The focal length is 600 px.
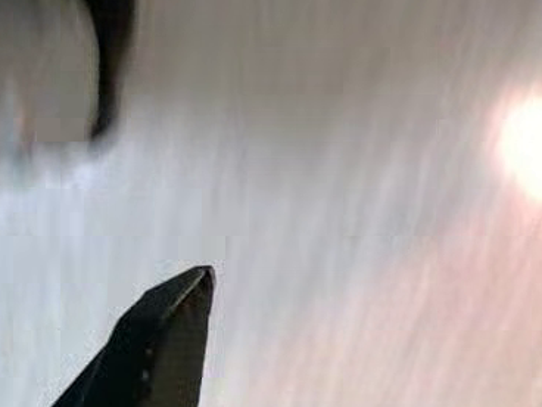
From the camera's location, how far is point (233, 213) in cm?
59.6

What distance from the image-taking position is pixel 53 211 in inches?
22.93

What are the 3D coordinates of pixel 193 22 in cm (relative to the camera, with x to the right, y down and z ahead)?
(-6.7, -15.9, 53.9)

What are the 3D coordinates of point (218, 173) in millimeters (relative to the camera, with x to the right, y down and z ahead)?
(-48, -29, 580)

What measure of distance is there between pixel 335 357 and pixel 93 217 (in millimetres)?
295

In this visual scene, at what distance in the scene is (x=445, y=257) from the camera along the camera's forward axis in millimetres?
637

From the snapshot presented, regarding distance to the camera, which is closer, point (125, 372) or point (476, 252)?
point (125, 372)

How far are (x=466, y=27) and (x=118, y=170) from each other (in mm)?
362

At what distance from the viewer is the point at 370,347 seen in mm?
661

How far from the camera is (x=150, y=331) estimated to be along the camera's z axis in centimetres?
8.7

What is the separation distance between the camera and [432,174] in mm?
603

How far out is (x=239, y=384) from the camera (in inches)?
25.73

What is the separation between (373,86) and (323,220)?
5.64 inches

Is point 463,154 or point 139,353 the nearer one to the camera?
point 139,353

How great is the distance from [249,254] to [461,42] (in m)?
0.299

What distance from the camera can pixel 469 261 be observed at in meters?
0.640

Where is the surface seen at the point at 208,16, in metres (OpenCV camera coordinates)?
(-0.054, -0.165, 0.539)

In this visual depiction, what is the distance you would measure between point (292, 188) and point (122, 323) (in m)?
0.506

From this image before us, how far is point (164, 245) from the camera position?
597 millimetres

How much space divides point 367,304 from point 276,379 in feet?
0.428

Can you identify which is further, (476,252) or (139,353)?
(476,252)
